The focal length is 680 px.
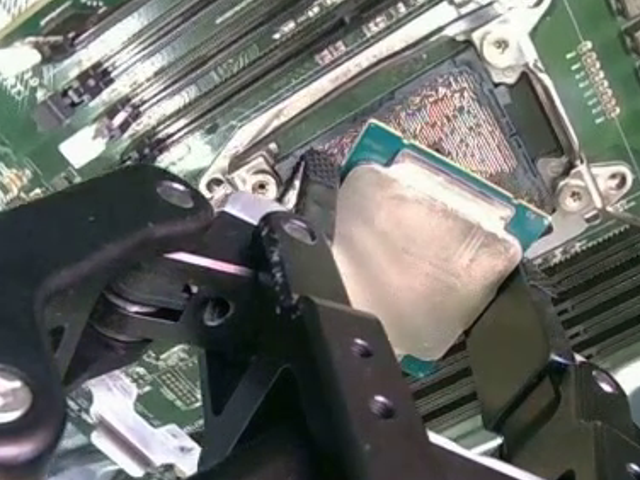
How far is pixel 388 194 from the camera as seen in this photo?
136mm

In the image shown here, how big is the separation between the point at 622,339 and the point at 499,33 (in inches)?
4.17

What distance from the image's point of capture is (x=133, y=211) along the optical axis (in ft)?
0.32

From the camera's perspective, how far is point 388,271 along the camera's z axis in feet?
0.47

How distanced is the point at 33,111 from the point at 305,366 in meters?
0.13

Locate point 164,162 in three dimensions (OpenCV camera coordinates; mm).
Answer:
(-41, -20, 184)

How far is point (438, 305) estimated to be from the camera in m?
0.15

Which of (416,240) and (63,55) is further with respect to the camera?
(63,55)

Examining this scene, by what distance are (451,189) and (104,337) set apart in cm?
7.3

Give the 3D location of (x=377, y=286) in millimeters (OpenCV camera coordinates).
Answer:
(12, 10, 145)

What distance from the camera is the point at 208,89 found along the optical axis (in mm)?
174

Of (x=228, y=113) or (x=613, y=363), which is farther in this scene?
(x=613, y=363)

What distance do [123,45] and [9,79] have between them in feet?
0.11

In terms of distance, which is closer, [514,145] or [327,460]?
[327,460]

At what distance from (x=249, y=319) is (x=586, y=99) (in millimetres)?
113

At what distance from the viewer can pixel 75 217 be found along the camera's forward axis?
91mm

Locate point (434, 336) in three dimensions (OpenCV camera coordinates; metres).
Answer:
(0.026, 0.022, 0.152)

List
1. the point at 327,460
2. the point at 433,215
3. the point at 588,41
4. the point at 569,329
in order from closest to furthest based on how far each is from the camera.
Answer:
the point at 327,460
the point at 433,215
the point at 588,41
the point at 569,329

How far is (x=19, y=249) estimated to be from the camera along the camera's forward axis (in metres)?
0.08

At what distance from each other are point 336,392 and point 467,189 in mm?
73

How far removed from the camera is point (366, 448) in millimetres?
69

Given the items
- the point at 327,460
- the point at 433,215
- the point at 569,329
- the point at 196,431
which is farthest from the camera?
the point at 196,431

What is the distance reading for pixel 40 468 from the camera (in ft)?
0.20
